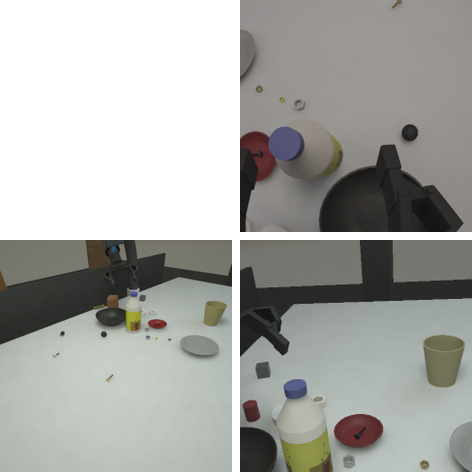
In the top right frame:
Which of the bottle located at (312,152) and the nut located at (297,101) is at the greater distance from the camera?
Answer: nut
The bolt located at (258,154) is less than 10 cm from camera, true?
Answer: No
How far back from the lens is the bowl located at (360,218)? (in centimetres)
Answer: 31.5
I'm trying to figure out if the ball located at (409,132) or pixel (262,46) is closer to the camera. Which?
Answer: ball located at (409,132)
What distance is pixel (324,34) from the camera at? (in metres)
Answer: 0.403
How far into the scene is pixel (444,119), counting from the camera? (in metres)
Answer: 0.351
